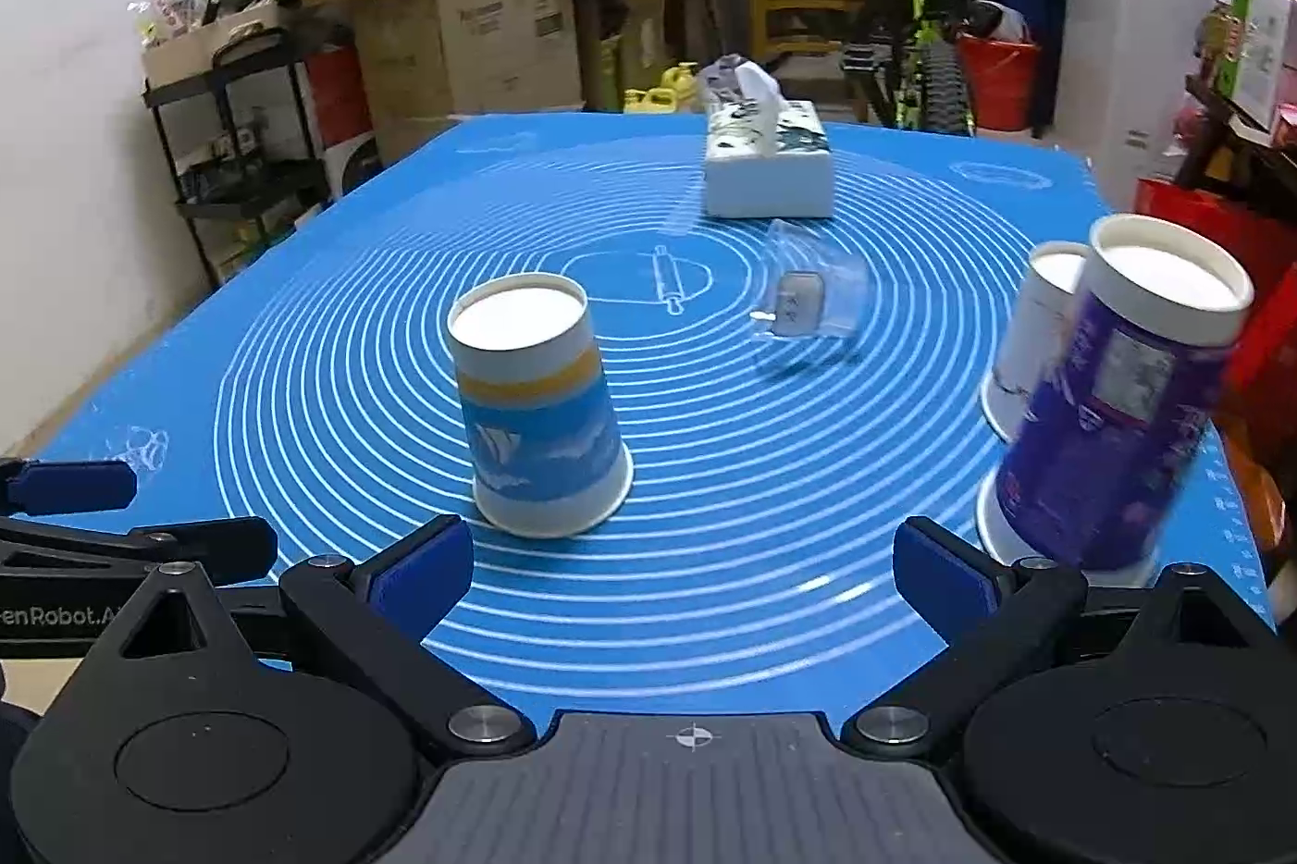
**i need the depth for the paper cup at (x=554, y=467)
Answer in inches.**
9.5 inches

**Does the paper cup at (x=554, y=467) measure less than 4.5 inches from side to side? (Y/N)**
Y

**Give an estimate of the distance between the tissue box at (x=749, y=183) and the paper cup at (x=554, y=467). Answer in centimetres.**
27.8 centimetres

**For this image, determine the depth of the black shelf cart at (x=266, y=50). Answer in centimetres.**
94.5 centimetres

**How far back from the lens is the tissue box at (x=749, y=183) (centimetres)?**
45.2 centimetres

